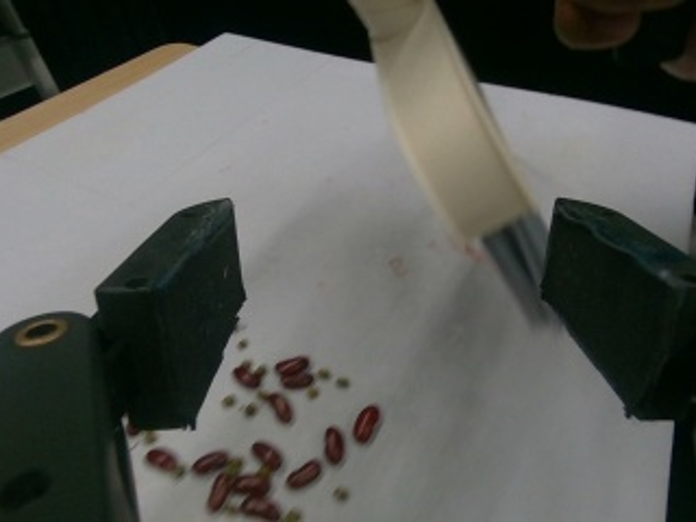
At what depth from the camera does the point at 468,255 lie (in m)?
0.281

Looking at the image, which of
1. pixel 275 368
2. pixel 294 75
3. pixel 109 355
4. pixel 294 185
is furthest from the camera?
pixel 294 75

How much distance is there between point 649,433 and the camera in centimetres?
19.8

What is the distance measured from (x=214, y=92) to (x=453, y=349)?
353 mm

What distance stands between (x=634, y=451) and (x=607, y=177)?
0.210 metres

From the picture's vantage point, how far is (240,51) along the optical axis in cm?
52.7

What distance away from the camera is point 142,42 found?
4.589ft

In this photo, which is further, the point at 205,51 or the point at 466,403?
the point at 205,51

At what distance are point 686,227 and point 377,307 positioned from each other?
0.684 ft

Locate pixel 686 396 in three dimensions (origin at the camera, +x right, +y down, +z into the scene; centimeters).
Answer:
(5.7, 2.3, 7.7)

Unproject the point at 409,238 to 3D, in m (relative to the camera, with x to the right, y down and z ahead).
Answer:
(0.039, -0.014, 0.296)

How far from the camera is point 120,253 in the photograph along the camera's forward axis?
300 mm

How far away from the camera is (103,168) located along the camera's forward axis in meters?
0.371

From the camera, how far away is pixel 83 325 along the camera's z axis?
7.2cm

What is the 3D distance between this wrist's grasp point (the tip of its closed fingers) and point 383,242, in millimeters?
187

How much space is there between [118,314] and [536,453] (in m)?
0.183

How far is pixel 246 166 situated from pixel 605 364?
316 millimetres

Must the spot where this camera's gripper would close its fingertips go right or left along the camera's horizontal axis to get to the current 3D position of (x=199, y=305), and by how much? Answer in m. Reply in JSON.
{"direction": "left", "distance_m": 0.036}

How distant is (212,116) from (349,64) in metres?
0.159

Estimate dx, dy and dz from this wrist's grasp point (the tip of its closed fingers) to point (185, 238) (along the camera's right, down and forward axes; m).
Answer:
(-0.039, 0.000, -0.018)

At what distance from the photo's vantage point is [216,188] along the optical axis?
345mm

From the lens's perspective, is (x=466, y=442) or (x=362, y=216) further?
(x=362, y=216)

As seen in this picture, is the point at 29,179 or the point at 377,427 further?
the point at 29,179

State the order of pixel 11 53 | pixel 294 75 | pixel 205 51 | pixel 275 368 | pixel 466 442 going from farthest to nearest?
pixel 11 53 → pixel 205 51 → pixel 294 75 → pixel 275 368 → pixel 466 442

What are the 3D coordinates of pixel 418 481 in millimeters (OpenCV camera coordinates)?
(29, 90, 191)

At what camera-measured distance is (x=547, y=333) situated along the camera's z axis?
0.780 feet

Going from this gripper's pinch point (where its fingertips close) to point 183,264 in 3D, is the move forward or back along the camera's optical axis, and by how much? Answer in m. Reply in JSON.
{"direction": "back", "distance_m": 0.027}
